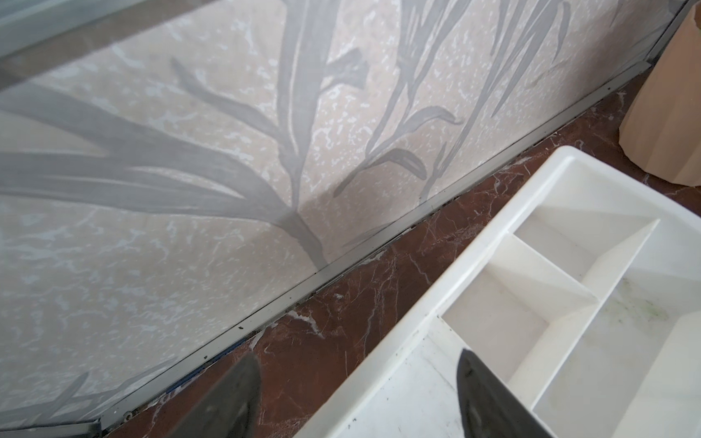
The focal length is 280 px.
**Question:** What's the depth of point (121, 371) in this frame? (in cm) No need to be exact. Spell it out.
**Answer:** Thirty-seven centimetres.

**Question:** Is point (240, 417) set back farther from the camera than point (378, 221)? (yes/no)
**Answer:** No.

**Question:** distance from camera to point (459, 35)? (in cm) No need to be exact. Spell it out.
**Answer:** Twenty-eight centimetres.

**Question:** Of point (678, 133) and point (376, 21), which sits deeper in the scene?
**Answer:** Point (678, 133).

**Question:** Quick sanity check: point (537, 66) more than 16 centimetres out from the camera? (yes/no)
**Answer:** Yes.

